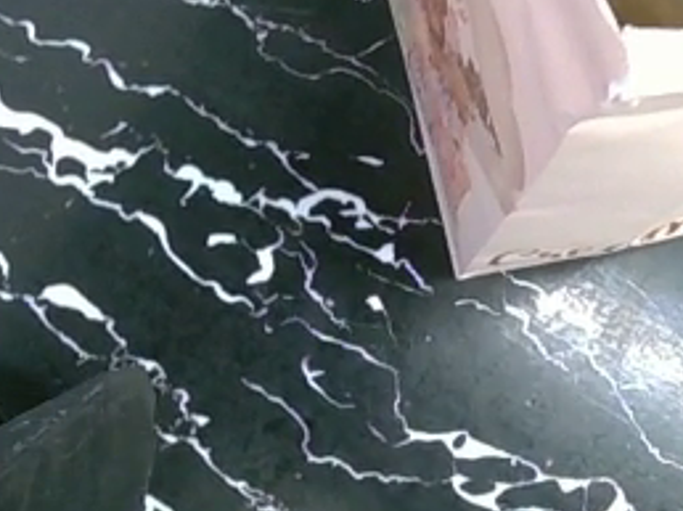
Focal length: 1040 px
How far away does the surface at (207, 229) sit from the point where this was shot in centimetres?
43.4
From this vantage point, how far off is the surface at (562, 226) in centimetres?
31.7
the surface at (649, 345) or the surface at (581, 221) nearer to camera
surface at (581, 221)
